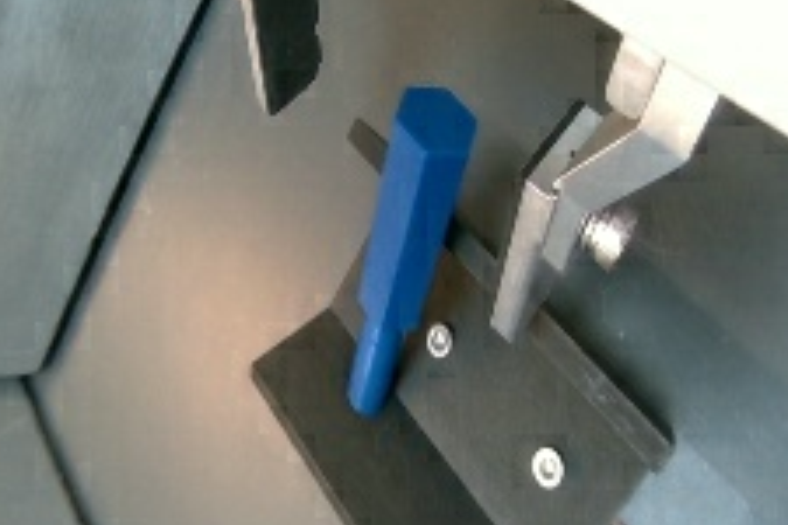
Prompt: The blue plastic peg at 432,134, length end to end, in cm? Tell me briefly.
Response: Estimated 9.9 cm.

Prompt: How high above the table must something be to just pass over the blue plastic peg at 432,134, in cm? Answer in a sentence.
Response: Its top is 8.6 cm up.

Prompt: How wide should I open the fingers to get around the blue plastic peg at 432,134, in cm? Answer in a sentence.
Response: My estimate is 2.0 cm.

